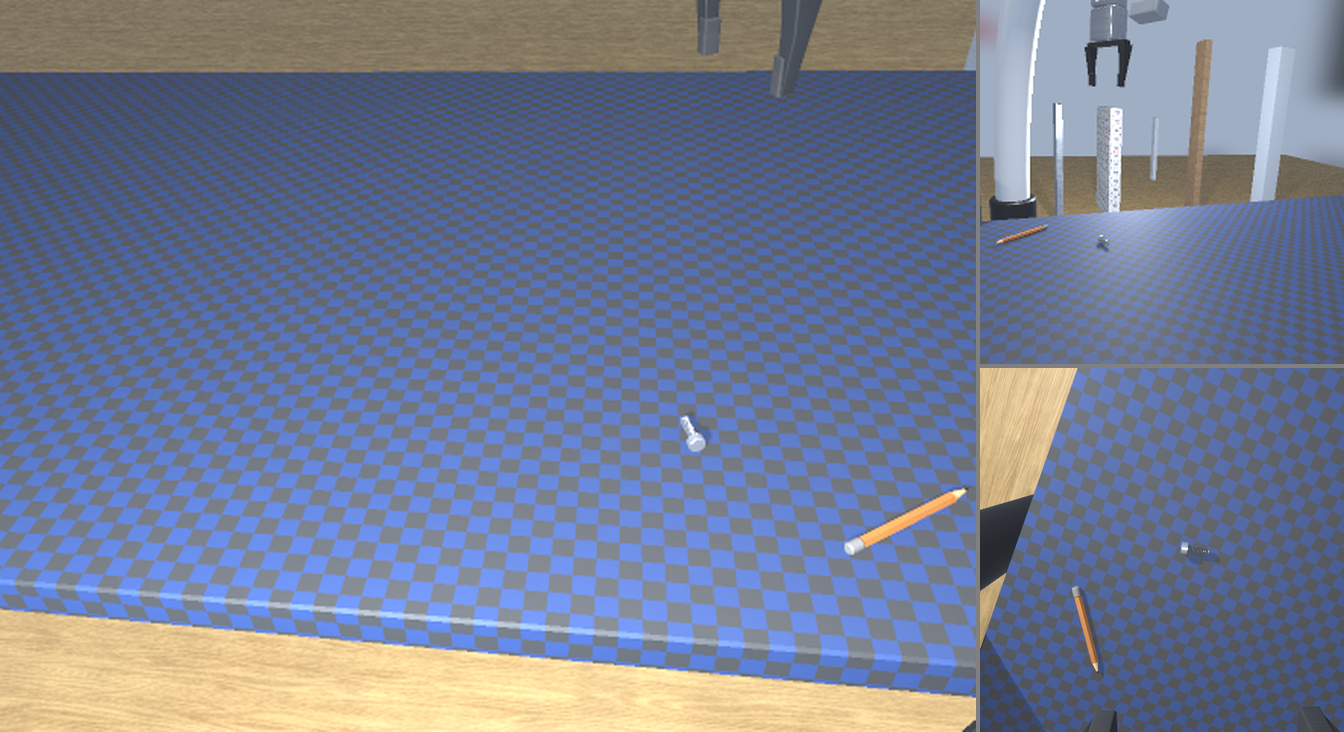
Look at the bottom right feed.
Is the gripper going to be short of the bolt near (x=1193, y=549) even after moving 10 cm in the direction it points? (yes/no) -> Yes.
